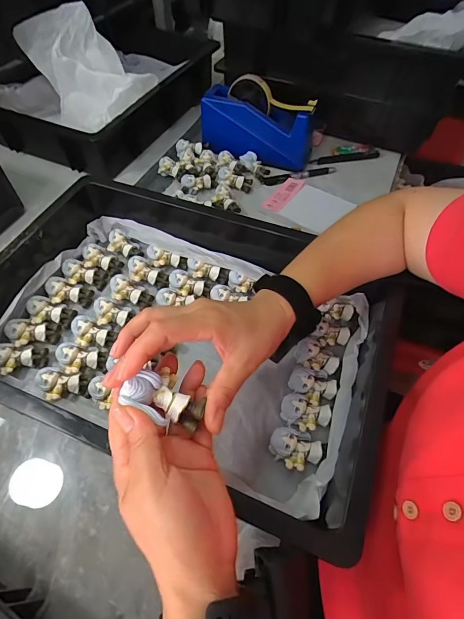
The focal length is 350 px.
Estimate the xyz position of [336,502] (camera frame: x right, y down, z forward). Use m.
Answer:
(0.095, 0.175, 0.315)

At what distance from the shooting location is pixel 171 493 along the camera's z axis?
0.202 meters

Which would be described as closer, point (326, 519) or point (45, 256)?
point (326, 519)

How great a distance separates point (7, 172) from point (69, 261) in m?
0.362

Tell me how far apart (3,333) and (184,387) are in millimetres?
280

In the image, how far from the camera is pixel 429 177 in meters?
0.621

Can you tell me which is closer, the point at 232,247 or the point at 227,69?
the point at 232,247

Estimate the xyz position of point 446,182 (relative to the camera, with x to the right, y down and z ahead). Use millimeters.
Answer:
(386, -227, 624)

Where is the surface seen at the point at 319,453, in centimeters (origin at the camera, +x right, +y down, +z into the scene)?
(8.7, 14.2, 34.4)

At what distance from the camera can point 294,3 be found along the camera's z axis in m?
0.467

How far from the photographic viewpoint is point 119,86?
582mm

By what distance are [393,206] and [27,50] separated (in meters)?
0.650

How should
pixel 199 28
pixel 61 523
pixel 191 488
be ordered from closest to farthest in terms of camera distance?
1. pixel 191 488
2. pixel 61 523
3. pixel 199 28

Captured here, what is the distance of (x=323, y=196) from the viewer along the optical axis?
0.547 m

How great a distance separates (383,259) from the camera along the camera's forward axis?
0.336 m

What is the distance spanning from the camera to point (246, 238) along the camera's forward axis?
0.492 m

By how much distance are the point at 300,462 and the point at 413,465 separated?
0.108 m

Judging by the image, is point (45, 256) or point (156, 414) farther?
point (45, 256)

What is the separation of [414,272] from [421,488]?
0.207 metres

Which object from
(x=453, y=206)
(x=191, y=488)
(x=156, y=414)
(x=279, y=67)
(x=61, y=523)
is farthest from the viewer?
(x=279, y=67)

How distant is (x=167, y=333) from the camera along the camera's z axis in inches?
9.57

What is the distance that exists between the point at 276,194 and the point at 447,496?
464mm

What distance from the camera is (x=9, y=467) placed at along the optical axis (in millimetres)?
359
